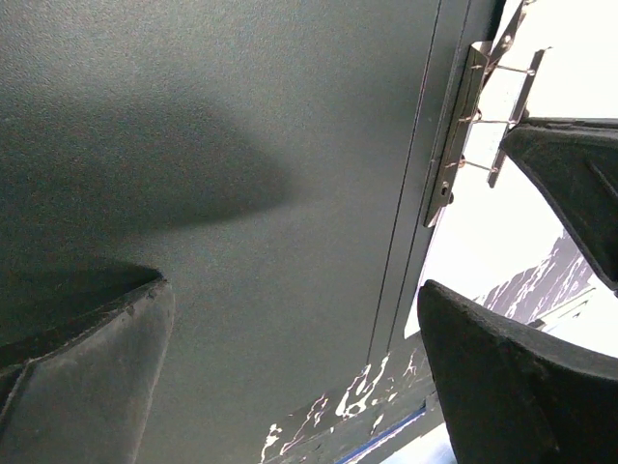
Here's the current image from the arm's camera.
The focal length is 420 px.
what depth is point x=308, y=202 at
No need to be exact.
Close to 17 centimeters.
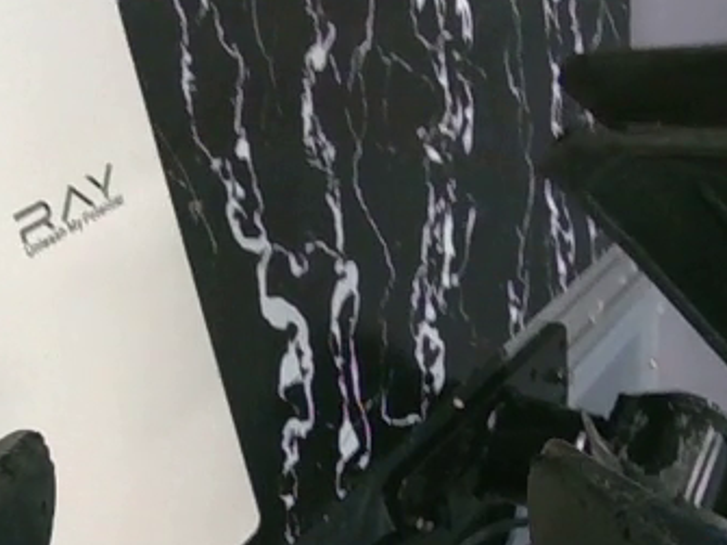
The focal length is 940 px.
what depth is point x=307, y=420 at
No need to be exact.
Close to 41 centimeters.
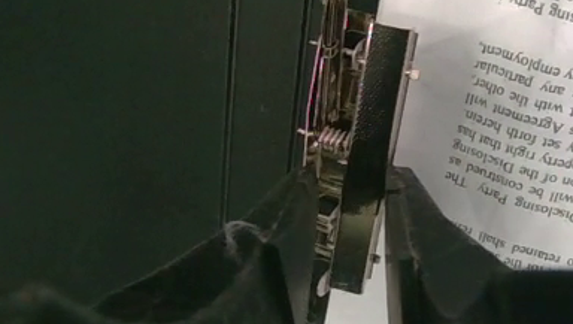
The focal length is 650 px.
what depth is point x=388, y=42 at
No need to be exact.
Close to 14 centimeters.
